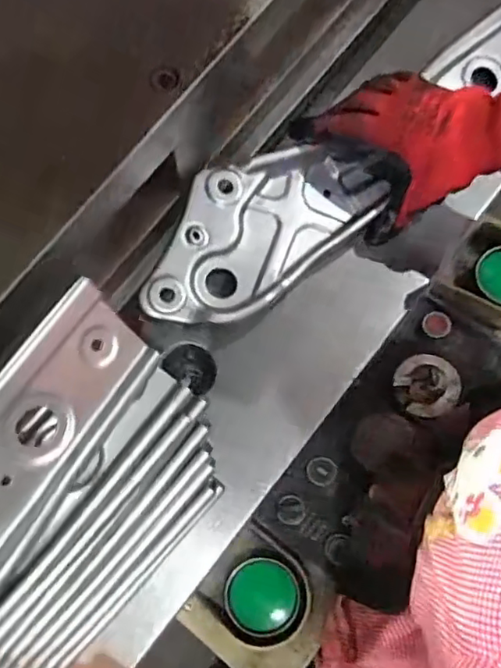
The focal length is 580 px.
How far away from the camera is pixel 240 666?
0.536 metres

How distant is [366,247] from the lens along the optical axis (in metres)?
0.514

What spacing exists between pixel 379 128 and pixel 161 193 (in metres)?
0.174

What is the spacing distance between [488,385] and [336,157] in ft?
0.961

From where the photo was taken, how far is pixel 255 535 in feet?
1.836

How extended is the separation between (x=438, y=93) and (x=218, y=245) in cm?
19.7

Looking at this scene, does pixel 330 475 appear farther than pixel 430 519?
Yes

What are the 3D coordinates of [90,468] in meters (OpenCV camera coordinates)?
(-0.102, 0.086, 0.364)

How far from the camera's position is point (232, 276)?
477mm

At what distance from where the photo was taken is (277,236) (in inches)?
19.18

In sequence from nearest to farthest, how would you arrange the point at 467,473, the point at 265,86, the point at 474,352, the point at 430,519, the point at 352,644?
the point at 467,473
the point at 430,519
the point at 352,644
the point at 265,86
the point at 474,352

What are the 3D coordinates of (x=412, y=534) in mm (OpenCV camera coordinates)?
(160, 199, 559)

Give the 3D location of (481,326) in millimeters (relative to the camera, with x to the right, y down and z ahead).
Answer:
(252, -6, 643)

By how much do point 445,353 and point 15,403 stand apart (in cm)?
46.1

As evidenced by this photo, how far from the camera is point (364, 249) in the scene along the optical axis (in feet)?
1.689

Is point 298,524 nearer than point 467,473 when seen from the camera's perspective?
No

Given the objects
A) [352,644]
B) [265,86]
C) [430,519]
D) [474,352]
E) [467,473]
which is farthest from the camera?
[474,352]

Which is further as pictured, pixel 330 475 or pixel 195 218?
pixel 330 475

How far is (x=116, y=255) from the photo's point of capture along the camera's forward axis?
1.599ft

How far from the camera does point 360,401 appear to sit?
604mm

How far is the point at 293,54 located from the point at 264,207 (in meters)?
0.155

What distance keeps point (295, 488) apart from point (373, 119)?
34.0 cm

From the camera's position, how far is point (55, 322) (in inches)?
13.02
